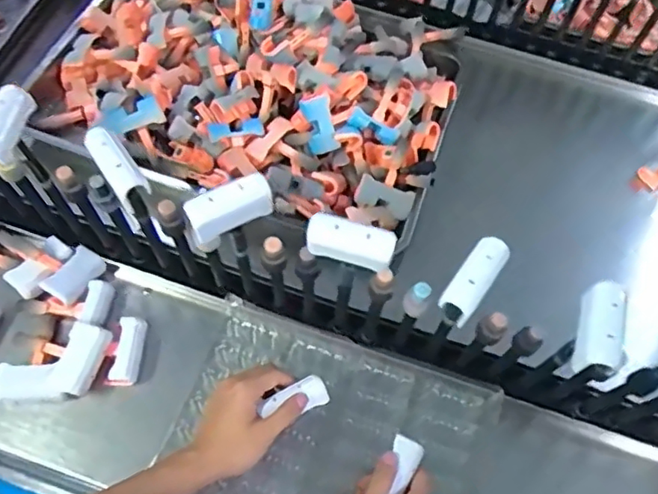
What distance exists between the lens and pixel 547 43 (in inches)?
39.63

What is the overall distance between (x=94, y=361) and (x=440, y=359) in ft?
1.31

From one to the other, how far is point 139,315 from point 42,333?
11.5 cm

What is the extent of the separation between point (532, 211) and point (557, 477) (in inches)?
15.01

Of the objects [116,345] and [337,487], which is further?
[116,345]

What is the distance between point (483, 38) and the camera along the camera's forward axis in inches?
40.25

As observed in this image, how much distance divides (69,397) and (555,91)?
0.94 meters

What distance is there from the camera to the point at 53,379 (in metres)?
0.68

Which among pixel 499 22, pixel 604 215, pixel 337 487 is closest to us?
pixel 337 487

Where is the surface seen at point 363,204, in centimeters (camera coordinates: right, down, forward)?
(4.7, -5.7, 79.2)

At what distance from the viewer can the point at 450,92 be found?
2.797ft

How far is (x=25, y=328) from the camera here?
72.7cm

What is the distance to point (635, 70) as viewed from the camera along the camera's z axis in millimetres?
995

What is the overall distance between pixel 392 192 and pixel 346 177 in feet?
0.24

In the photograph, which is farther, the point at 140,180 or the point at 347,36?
the point at 347,36

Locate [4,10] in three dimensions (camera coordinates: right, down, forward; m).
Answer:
(-0.580, -0.424, 1.075)

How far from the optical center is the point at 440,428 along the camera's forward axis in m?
0.67

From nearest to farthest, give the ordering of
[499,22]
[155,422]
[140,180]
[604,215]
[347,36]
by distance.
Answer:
1. [140,180]
2. [155,422]
3. [347,36]
4. [604,215]
5. [499,22]

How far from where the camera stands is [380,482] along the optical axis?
56.3 cm

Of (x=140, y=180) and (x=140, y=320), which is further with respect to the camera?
(x=140, y=320)

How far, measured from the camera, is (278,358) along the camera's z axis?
0.71 meters

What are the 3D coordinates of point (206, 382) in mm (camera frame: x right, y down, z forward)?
(-142, 158, 696)

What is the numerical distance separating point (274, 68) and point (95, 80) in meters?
0.31
